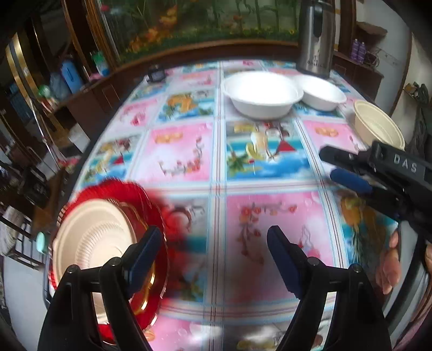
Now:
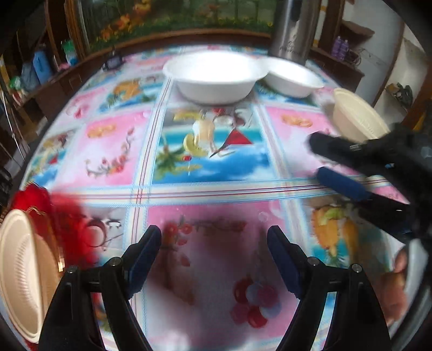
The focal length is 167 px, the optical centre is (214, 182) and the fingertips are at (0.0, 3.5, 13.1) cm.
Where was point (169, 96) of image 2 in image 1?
[225, 111]
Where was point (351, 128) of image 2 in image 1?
[369, 135]
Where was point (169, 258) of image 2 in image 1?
[245, 232]
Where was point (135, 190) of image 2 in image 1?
[213, 185]
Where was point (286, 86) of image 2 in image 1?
[317, 102]
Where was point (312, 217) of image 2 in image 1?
[341, 203]
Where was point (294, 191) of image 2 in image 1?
[328, 185]
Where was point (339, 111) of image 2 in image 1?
[359, 121]
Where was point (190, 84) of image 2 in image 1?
[245, 104]
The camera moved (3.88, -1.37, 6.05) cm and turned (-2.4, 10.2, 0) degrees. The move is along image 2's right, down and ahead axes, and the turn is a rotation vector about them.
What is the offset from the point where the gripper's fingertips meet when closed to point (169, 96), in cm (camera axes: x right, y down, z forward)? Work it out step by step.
Same point in image 1: (225, 111)
Lens distortion: too large to triangulate
Estimated depth: about 23.4 cm
Right of the camera: about -7.1 cm
Down from the camera: about -13.8 cm
Offset = (right, down, depth) - fingertips = (-7.1, -13.8, 23.4) - (0.0, 3.5, 13.1) = (-7.1, -17.3, 10.3) cm
Between the fingers? no
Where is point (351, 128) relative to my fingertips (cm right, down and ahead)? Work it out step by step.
Same point in image 1: (369, 135)
Lens distortion: too large to triangulate
Estimated depth: about 17.3 cm
Right of the camera: about 20.3 cm
Down from the camera: about -8.0 cm
Offset = (right, down, depth) - fingertips = (20.3, -8.0, 17.3) - (0.0, 3.5, 13.1) = (20.3, -11.5, 4.2) cm
Between the fingers? no
